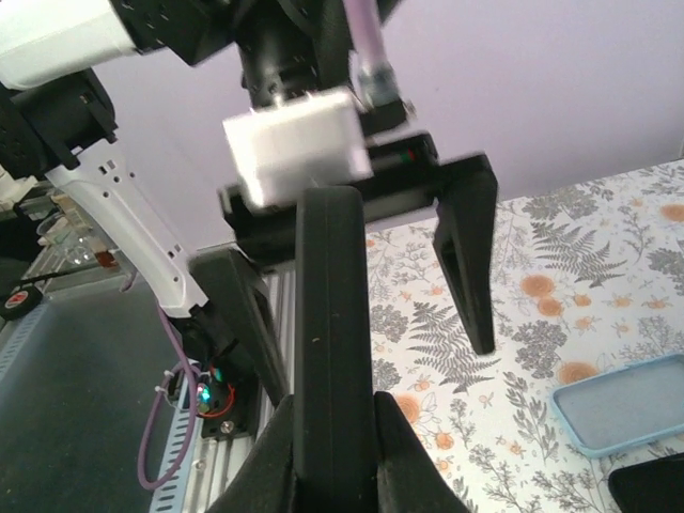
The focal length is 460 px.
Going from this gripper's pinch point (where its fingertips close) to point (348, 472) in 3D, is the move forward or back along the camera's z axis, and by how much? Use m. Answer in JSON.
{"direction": "back", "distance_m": 0.028}

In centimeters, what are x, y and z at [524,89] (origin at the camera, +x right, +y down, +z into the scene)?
(27.9, -25.6, 70.7)

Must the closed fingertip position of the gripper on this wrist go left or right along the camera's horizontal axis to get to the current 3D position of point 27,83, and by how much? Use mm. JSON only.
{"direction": "left", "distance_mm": 246}

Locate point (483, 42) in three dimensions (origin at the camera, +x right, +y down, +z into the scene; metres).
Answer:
(0.203, -0.307, 0.662)

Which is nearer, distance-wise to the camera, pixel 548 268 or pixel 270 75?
pixel 270 75

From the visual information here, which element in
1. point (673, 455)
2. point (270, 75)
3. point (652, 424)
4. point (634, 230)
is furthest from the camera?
point (634, 230)

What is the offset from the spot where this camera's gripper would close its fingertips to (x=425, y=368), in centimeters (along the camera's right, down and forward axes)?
(10.1, 10.0, 46.0)

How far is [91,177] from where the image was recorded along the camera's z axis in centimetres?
41.3

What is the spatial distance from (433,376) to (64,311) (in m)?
0.686

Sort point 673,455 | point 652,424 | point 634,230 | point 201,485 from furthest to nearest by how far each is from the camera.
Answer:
point 634,230 > point 201,485 > point 652,424 > point 673,455

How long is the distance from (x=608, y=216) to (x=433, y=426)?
42.3 centimetres

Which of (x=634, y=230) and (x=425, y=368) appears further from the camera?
(x=634, y=230)

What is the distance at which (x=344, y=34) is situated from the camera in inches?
8.16

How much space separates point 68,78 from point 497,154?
0.628 metres

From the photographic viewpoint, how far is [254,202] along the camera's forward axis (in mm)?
143

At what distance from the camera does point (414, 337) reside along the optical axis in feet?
1.954

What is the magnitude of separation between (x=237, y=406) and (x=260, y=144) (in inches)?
19.08

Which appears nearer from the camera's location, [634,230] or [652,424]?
[652,424]

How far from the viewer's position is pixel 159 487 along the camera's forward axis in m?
0.513

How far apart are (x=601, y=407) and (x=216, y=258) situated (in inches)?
17.36

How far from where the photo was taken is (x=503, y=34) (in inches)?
25.89

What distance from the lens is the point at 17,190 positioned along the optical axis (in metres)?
1.275

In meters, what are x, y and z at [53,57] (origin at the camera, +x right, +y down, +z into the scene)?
(-0.203, -0.140, 0.317)

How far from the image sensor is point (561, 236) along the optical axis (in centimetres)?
67.0

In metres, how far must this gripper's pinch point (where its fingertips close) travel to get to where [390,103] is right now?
0.102

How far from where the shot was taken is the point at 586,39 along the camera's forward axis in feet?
2.187

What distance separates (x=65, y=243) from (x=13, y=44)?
816mm
